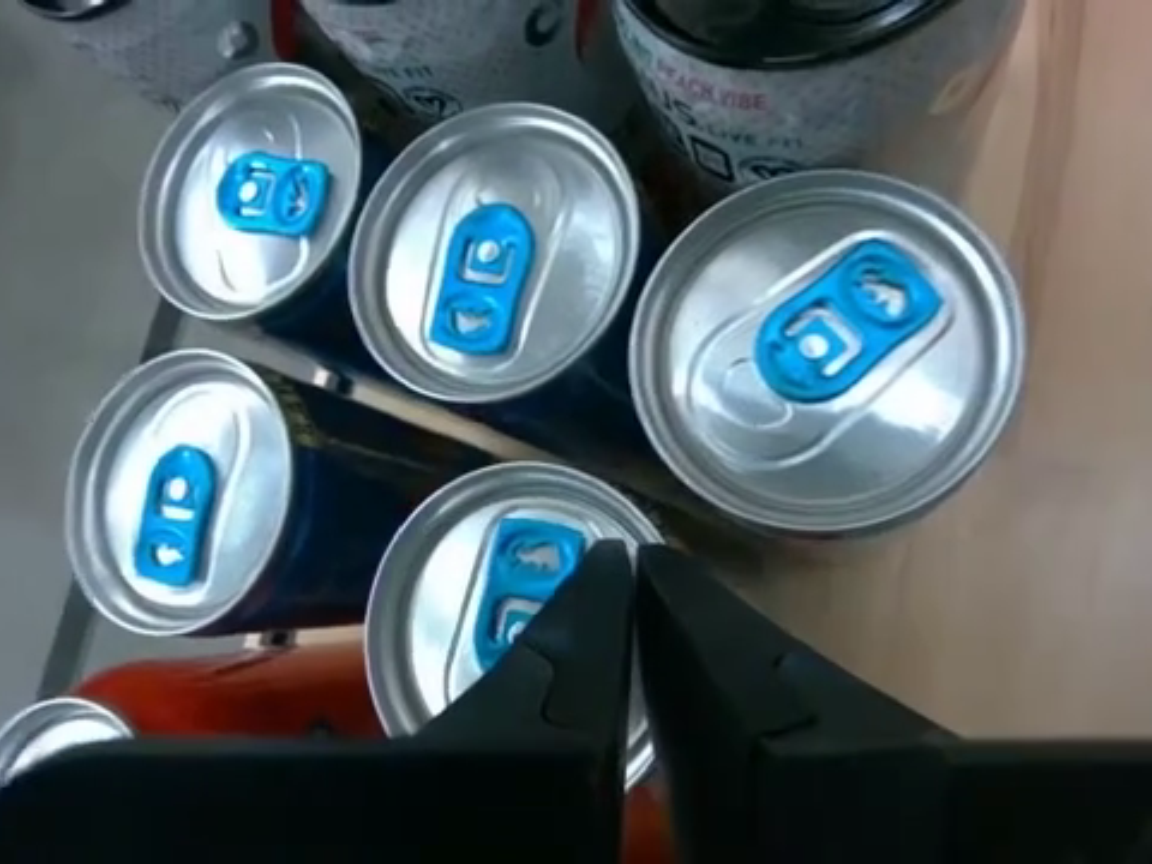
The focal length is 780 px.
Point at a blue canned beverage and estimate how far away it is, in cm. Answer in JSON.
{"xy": [262, 166], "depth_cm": 14.3}
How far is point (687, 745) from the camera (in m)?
0.077
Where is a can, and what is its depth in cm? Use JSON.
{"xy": [829, 344], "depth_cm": 10.5}
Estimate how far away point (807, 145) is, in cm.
10.5
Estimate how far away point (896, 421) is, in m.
0.101
